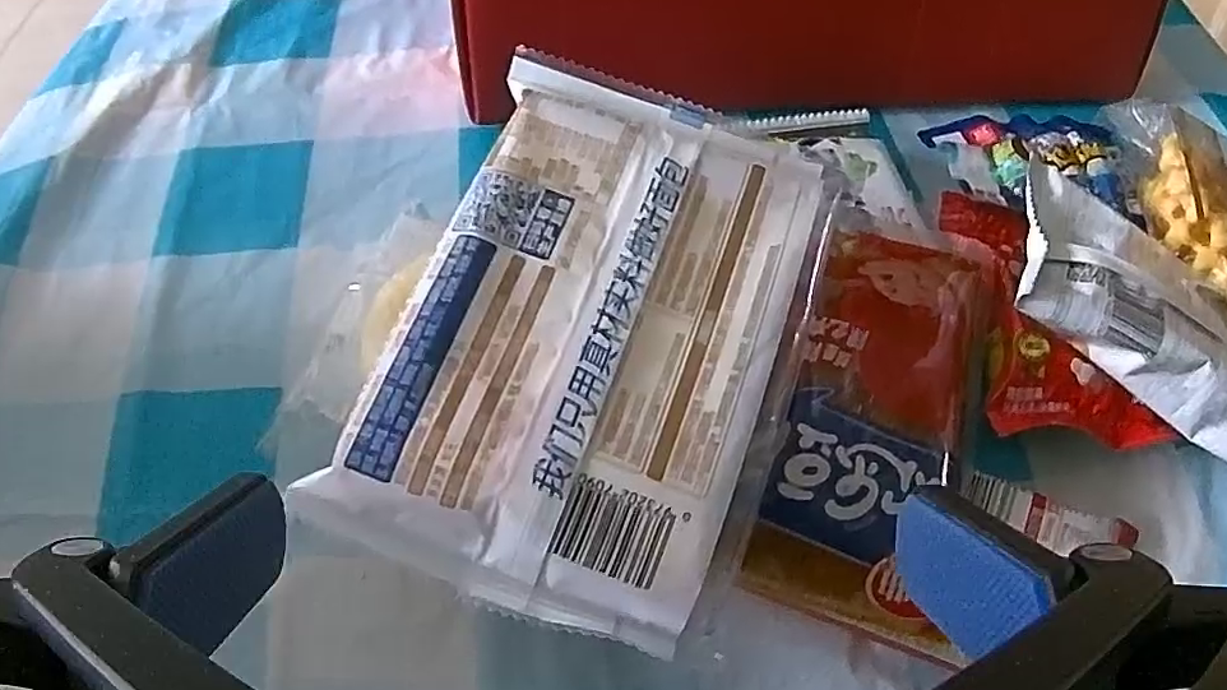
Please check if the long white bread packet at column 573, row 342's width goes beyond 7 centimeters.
yes
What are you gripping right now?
Nothing; your jaws are open and not gripping anything.
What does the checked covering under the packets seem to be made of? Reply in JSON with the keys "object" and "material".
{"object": "checked covering", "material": "fabric"}
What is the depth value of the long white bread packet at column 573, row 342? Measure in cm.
22 centimeters
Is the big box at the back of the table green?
No, the box at the back is red.
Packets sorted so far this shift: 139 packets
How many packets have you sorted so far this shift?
139 packets
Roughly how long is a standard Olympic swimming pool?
50 metres
